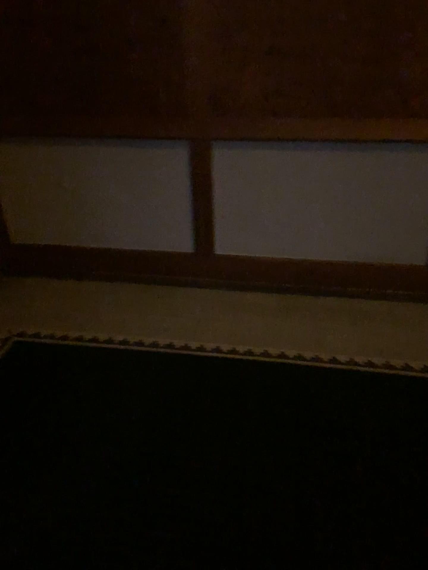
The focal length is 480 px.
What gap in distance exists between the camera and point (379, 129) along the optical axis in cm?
223

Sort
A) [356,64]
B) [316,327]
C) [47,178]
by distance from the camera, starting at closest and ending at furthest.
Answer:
[356,64]
[316,327]
[47,178]

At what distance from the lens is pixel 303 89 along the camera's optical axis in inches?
87.1

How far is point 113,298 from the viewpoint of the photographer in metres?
2.76

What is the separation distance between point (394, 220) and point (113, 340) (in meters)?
1.57

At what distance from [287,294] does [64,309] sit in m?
1.27

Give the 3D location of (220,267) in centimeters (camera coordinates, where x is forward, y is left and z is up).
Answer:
(278, -4, 7)

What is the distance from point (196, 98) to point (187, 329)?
116 centimetres

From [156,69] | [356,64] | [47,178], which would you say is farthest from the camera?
[47,178]

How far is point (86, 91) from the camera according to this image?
240cm

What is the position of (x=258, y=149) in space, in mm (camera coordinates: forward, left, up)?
(2414, -231, 658)

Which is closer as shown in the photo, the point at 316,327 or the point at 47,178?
the point at 316,327

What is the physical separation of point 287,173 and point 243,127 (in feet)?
1.09

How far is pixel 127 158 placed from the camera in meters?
2.57

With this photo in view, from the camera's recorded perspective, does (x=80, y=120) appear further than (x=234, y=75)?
Yes

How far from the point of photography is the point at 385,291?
2.65 metres

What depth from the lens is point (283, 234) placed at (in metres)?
2.62

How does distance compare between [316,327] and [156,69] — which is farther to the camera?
[316,327]

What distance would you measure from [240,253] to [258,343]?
59cm

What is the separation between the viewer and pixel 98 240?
286cm

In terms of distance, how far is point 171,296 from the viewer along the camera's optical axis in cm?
277

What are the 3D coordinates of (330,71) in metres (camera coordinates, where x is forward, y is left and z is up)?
(2.15, -0.53, 0.94)

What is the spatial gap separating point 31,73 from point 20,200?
74 cm
